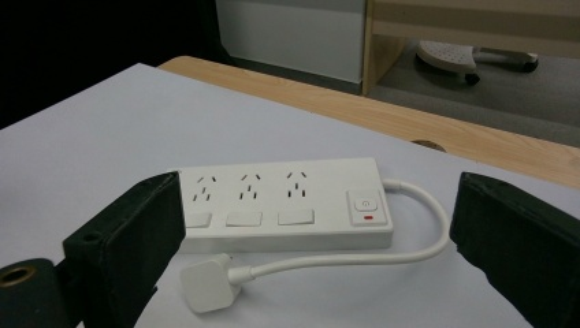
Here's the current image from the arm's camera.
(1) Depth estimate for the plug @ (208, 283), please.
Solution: roughly 0.209 metres
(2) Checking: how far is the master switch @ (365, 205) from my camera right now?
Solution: roughly 0.245 metres
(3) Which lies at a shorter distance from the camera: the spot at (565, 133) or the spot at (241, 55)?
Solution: the spot at (565, 133)
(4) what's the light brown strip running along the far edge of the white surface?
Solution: wooden table edge
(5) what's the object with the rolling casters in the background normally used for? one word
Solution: sitting
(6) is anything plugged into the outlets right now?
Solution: no, they're empty
